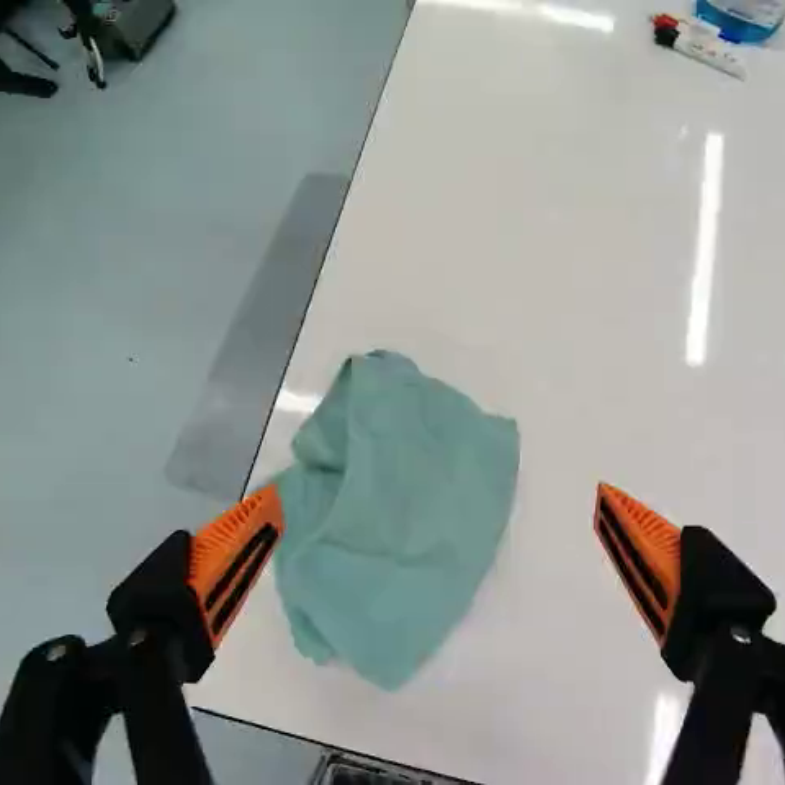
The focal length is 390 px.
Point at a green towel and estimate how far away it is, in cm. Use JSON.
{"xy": [394, 491], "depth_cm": 27.3}
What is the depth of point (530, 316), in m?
0.374
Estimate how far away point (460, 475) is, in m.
0.301
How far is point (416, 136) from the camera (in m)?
0.442
